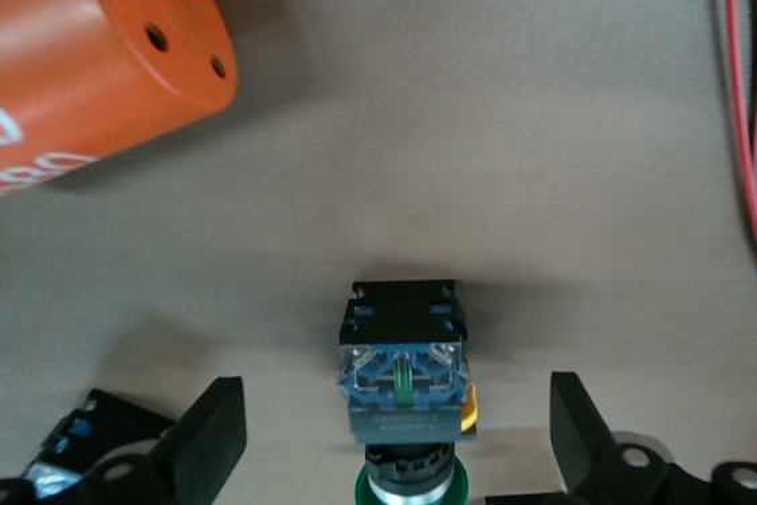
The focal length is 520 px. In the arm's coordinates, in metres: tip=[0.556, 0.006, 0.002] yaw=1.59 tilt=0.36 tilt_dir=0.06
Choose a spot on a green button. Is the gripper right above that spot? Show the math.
Green button: at (401, 390)
Where the gripper would land: (401, 385)
Offset right in the picture ≈ 0.002 m
Offset up in the picture ≈ 0.016 m
Picture right, in the arm's axes = (cos(yaw), sin(yaw)) = (cos(1.59), sin(1.59)) = (-0.019, 1.000)
Picture up, in the arm's axes = (-sin(yaw), cos(yaw)) = (-1.000, -0.019)
Move = offset right × picture right + offset up × picture up = 0.002 × (-0.019, 1.000) + 0.016 × (-1.000, -0.019) = (-0.016, 0.002) m
Goal = tip + move = (0.556, 0.006) + (-0.016, 0.002) = (0.540, 0.008) m
Distance to move = √((-0.016)² + 0.002²) = 0.016 m
Lined up (within 0.02 m)? 0.016 < 0.02, so yes
